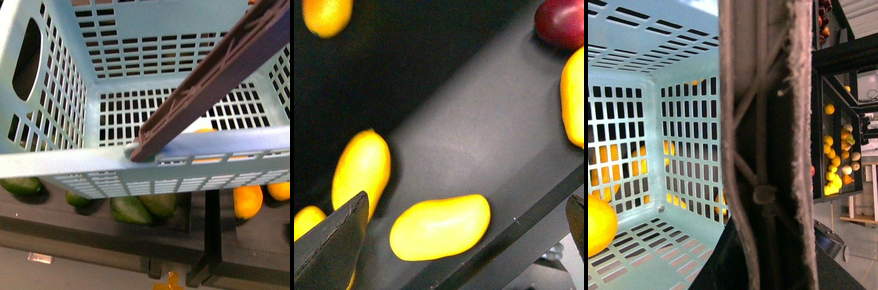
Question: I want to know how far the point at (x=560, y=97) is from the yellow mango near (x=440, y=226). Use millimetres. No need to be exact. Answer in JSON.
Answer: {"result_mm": 185}

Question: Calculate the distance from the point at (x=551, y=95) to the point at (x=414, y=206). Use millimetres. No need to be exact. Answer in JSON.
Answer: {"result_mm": 193}

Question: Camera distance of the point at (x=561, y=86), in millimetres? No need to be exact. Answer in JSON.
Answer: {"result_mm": 238}

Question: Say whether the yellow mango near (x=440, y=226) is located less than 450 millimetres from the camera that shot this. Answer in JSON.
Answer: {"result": true}

